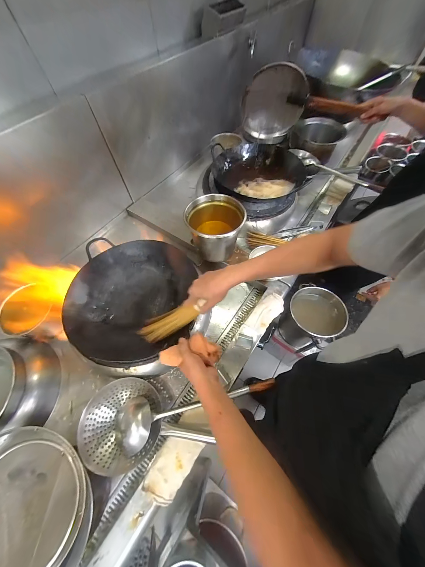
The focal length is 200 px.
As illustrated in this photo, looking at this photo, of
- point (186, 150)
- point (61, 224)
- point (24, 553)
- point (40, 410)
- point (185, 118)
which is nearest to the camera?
point (24, 553)

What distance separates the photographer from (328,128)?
4.041 ft

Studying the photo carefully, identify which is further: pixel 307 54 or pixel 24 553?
pixel 307 54

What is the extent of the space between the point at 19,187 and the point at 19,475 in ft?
3.00

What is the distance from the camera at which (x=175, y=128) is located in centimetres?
113.2

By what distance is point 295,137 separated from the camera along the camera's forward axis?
3.611 ft

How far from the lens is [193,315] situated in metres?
0.56

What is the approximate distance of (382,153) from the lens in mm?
1061

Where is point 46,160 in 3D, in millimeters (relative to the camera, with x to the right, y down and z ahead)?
(-634, -469, 760)

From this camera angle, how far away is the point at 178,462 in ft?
1.79

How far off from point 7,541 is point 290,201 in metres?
1.37

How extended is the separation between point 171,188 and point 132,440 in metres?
1.14

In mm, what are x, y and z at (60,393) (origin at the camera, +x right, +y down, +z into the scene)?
(-555, 402, 725)

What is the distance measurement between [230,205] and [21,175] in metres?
0.80

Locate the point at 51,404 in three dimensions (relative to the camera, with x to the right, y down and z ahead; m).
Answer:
(-0.558, 0.420, 0.691)

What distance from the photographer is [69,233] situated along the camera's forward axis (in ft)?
2.99

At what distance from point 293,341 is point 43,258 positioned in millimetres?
1290

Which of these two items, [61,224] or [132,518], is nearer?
[132,518]

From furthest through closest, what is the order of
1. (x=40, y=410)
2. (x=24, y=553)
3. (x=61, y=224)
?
1. (x=61, y=224)
2. (x=40, y=410)
3. (x=24, y=553)

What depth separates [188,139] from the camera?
4.041 feet

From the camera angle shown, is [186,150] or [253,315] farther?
[186,150]

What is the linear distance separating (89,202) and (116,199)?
126mm

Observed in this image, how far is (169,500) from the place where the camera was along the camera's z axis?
20.74 inches
